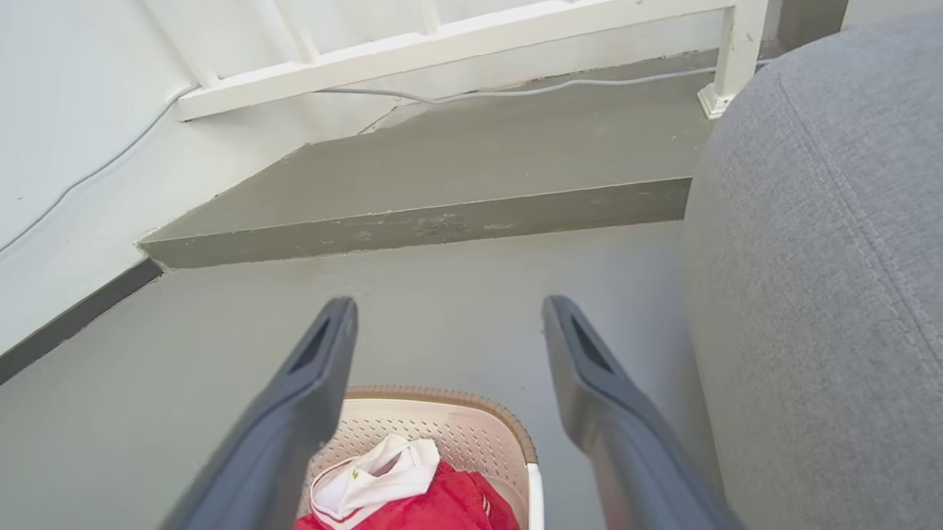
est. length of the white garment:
12.4 centimeters
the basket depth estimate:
41.7 centimeters
